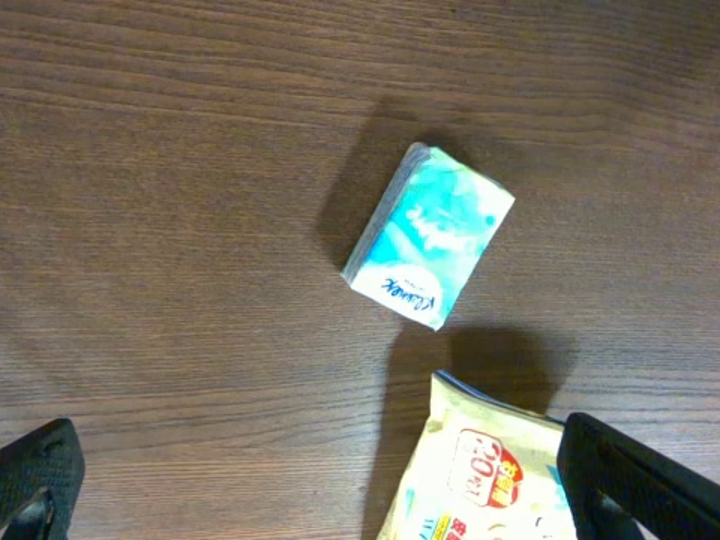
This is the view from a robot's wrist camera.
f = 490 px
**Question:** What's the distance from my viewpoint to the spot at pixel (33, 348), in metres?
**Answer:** From the lens, the spot at pixel (33, 348) is about 0.22 m away.

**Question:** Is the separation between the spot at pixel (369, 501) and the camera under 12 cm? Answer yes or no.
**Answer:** no

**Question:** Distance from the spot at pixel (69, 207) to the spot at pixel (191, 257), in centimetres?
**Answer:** The spot at pixel (191, 257) and the spot at pixel (69, 207) sit about 6 cm from each other.

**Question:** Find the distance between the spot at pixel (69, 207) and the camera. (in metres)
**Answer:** The z-distance from the camera to the spot at pixel (69, 207) is 0.21 m.

